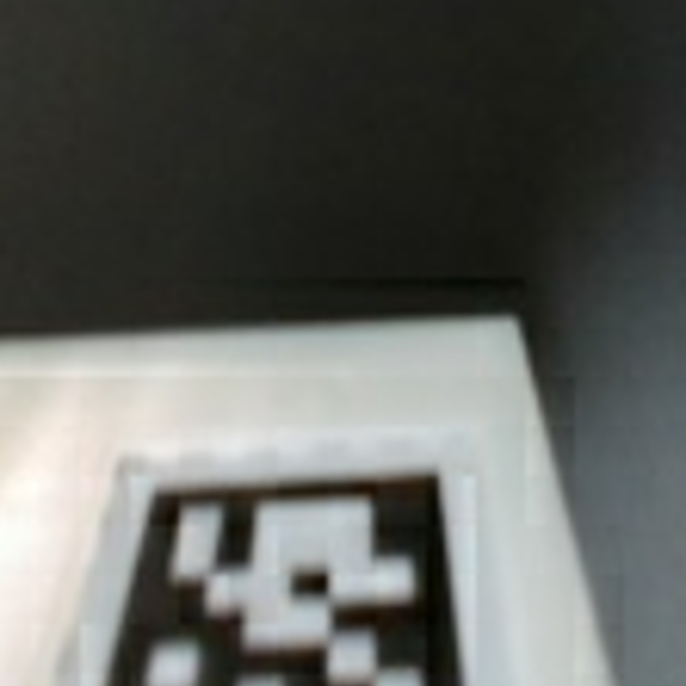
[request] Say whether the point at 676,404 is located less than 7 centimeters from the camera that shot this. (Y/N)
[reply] N.
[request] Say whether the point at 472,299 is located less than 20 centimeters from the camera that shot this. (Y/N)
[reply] Y.
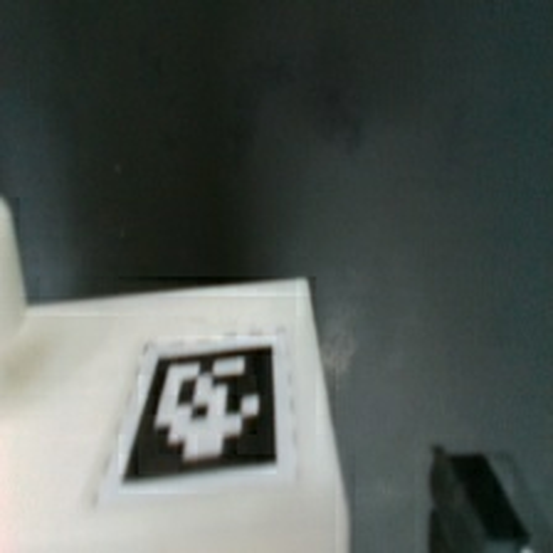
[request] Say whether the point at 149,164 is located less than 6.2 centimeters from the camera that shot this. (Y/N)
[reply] N.
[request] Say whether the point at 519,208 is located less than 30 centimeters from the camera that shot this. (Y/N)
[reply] Y.
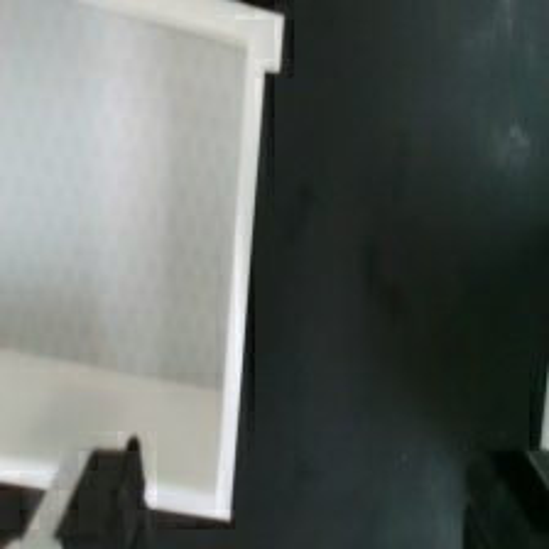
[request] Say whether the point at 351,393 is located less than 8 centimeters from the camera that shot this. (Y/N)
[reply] N.
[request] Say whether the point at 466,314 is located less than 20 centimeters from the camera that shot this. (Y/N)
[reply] Y.
